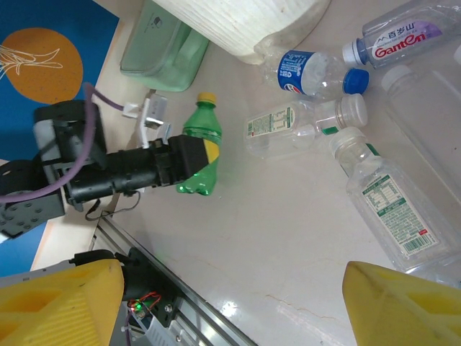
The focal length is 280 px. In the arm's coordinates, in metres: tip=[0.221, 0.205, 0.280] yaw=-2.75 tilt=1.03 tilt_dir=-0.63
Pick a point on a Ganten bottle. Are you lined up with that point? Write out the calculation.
Ganten bottle: pixel (403, 32)
Going straight down, the gripper lands at: (406, 276)
Error right in the image ≈ 0.052 m
Error up in the image ≈ 0.241 m
Image right, in the arm's axes = (cos(yaw), sin(yaw)) = (cos(-2.75), sin(-2.75)) = (-0.924, -0.382)
Image up, in the arm's axes = (-sin(yaw), cos(yaw)) = (0.382, -0.924)
Move = error right × image right + error up × image up = 0.052 × (-0.924, -0.382) + 0.241 × (0.382, -0.924) = (0.044, -0.243) m
New position = tip + move = (0.221, 0.205) + (0.044, -0.243) = (0.265, -0.038) m
Length of the move = √(0.044² + (-0.243)²) = 0.247 m
Lined up (within 0.02 m)? 0.247 ≥ 0.02, so no
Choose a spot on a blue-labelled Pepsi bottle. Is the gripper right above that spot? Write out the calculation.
Blue-labelled Pepsi bottle: pixel (310, 72)
Going straight down, the gripper lands at: (406, 276)
Error right in the image ≈ -0.055 m
Error up in the image ≈ 0.249 m
Image right, in the arm's axes = (cos(yaw), sin(yaw)) = (cos(-2.75), sin(-2.75)) = (-0.924, -0.382)
Image up, in the arm's axes = (-sin(yaw), cos(yaw)) = (0.382, -0.924)
Move = error right × image right + error up × image up = -0.055 × (-0.924, -0.382) + 0.249 × (0.382, -0.924) = (0.146, -0.209) m
New position = tip + move = (0.221, 0.205) + (0.146, -0.209) = (0.367, -0.004) m
Length of the move = √(0.146² + (-0.209)²) = 0.255 m
Lined up (within 0.02 m)? 0.255 ≥ 0.02, so no
